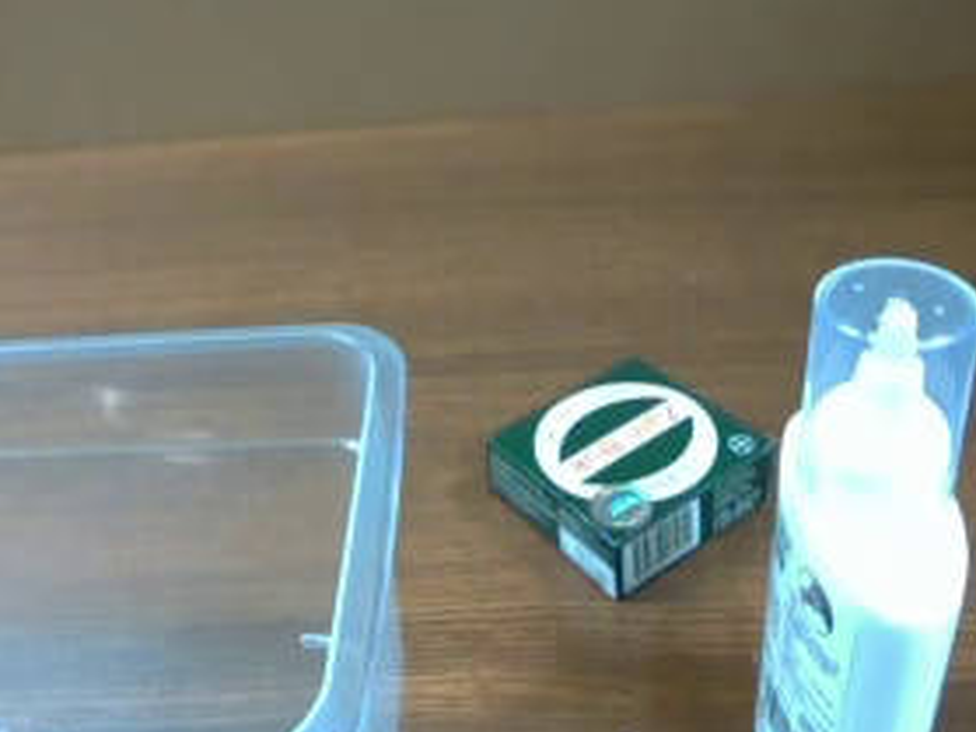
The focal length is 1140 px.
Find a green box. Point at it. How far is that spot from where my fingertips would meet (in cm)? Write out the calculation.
Where the fingertips would meet: pixel (486, 698), depth ≈ 9.5 cm
Green box: pixel (627, 464), depth ≈ 34.1 cm
Forward = object depth - fingertip depth = 34.1 - 9.5 = 24.6 cm
Right of the fingertips ≈ 4.2 cm
Down from the fingertips ≈ 2.0 cm
Straight-line distance = √(forward² + right² + down²) = √(24.6² + 4.2² + 2.0²) = 25.0 cm
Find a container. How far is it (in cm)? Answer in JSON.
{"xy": [85, 509], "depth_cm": 38.2}
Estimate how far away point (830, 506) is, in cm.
21.7
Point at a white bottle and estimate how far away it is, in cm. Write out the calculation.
Position in the image: (869, 530)
Edge pixels: (774, 558), (966, 576)
Span in pixels = √((966 - 774)² + (576 - 558)²) = 193 px
Actual span ≈ 3.7 cm
Distance = focal length × actual span / span in pixels = 1140 × 3.7 / 193 = 21.9 cm
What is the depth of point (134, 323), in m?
0.48
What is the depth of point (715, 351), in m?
0.43
